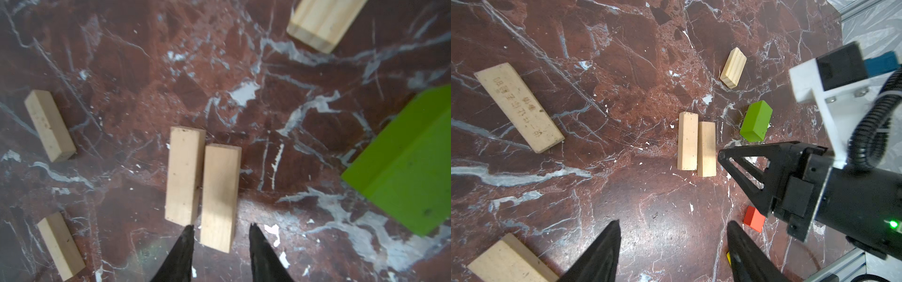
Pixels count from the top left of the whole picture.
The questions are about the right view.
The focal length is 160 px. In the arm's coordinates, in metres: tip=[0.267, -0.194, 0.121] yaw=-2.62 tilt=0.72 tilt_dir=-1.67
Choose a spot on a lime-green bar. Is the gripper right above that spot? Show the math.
Lime-green bar: pixel (755, 120)
Where the gripper would land: (631, 194)
Offset right in the picture ≈ 0.197 m
Offset up in the picture ≈ 0.099 m
Picture right, in the arm's axes = (cos(yaw), sin(yaw)) = (cos(-2.62), sin(-2.62)) = (-0.867, -0.498)
Picture up, in the arm's axes = (-sin(yaw), cos(yaw)) = (0.498, -0.867)
Move = offset right × picture right + offset up × picture up = 0.197 × (-0.867, -0.498) + 0.099 × (0.498, -0.867) = (-0.121, -0.184) m
Goal = tip + move = (0.267, -0.194) + (-0.121, -0.184) = (0.146, -0.378) m
Distance to move = √((-0.121)² + (-0.184)²) = 0.220 m
Lined up (within 0.02 m)? 0.220 ≥ 0.02, so no
